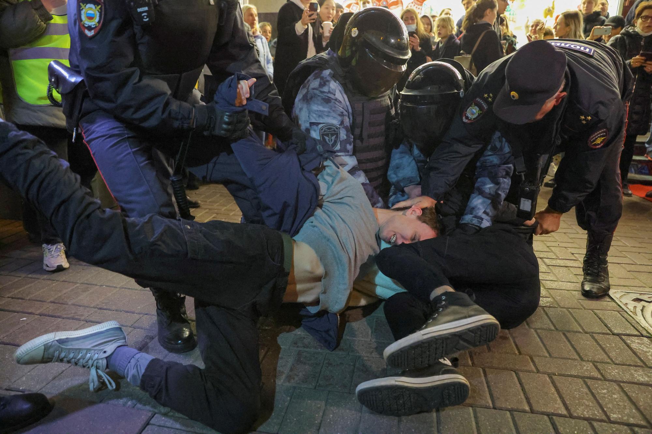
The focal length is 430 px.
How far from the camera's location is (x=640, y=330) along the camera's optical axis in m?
2.50

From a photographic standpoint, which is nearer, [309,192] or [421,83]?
[309,192]

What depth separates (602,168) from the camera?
108 inches

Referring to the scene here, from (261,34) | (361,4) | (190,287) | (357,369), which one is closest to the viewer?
(190,287)

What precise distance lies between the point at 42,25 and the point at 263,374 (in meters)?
2.71

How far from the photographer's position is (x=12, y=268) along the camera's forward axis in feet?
10.5

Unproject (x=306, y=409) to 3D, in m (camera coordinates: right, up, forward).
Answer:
(-0.08, -0.85, 1.88)

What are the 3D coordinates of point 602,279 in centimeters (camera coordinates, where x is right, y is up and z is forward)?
(194, -44, 299)

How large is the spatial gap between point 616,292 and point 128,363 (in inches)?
120

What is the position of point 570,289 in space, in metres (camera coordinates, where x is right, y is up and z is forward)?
(1.72, -0.51, 3.01)

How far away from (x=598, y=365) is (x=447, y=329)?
3.52ft

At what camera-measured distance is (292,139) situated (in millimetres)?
2639

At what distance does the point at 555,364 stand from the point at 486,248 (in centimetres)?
67

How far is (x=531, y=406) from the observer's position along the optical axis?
1898mm

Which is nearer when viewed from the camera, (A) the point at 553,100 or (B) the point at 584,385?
(B) the point at 584,385

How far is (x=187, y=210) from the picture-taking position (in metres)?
2.47

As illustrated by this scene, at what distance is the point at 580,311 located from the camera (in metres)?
2.72

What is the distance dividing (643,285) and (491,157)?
57.1 inches

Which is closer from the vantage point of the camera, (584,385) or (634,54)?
(584,385)

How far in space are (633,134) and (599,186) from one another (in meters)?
2.53

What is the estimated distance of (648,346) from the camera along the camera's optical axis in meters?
2.35

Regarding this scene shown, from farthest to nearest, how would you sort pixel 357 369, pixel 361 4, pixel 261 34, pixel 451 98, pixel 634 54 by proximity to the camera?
1. pixel 361 4
2. pixel 261 34
3. pixel 634 54
4. pixel 451 98
5. pixel 357 369

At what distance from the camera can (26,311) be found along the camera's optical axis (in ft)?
8.61
